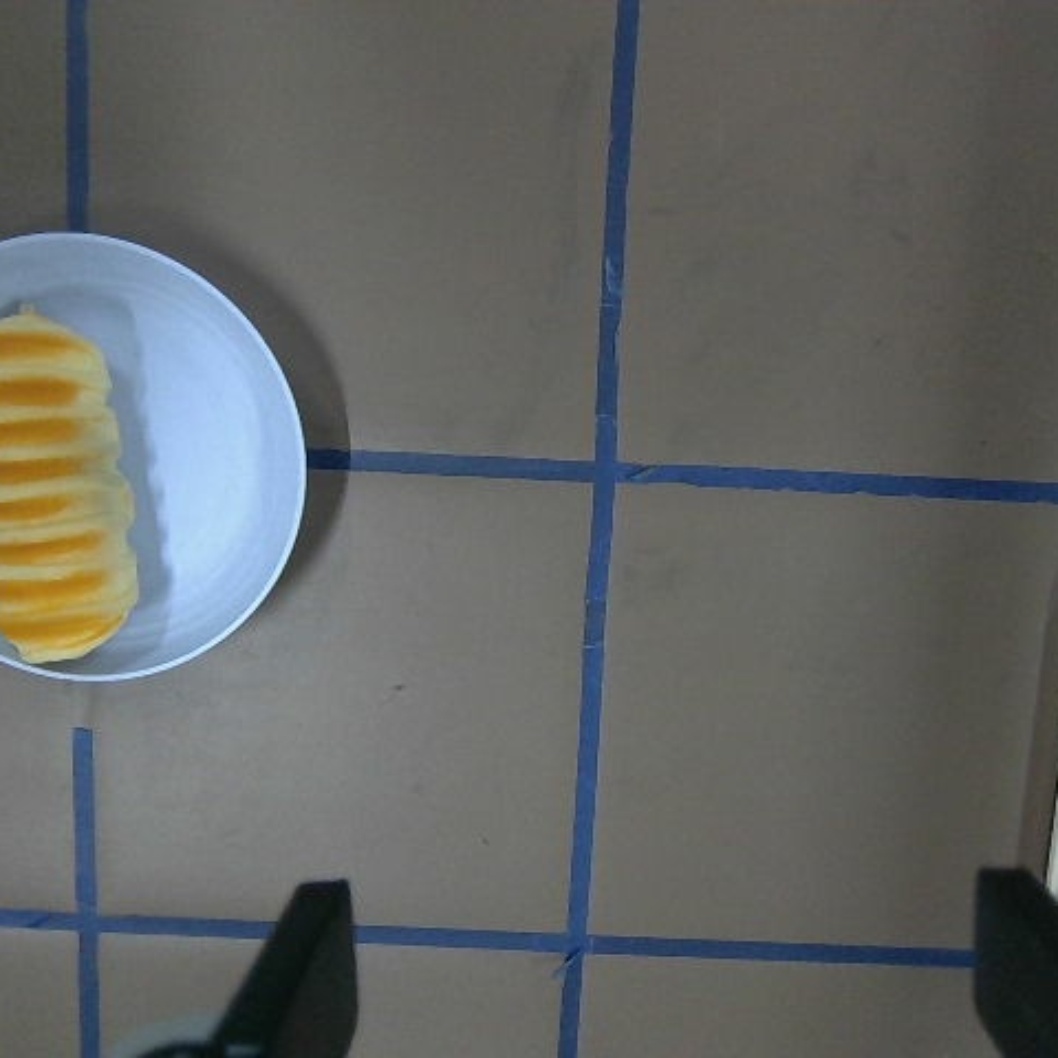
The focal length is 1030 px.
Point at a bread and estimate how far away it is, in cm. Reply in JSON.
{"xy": [47, 488], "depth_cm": 43.8}
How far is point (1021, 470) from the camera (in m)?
0.48
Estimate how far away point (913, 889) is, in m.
0.52
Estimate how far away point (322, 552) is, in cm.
48.8
